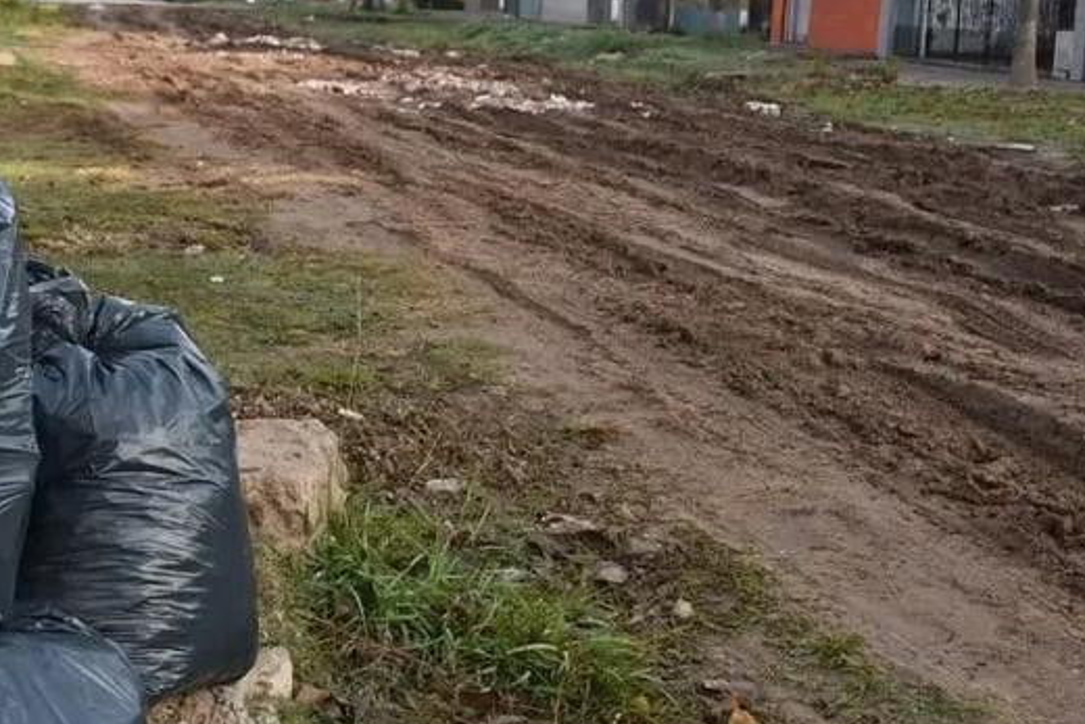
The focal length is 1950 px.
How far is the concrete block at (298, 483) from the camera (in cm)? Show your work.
Edge pixels: (291, 417), (291, 550)
Actual span ≈ 34.4 cm
Span in pixels = 550 − 417 = 133 px
Depth = focal length × actual span ÷ span in pixels = 1950 × 34.4 ÷ 133 = 504.4 cm
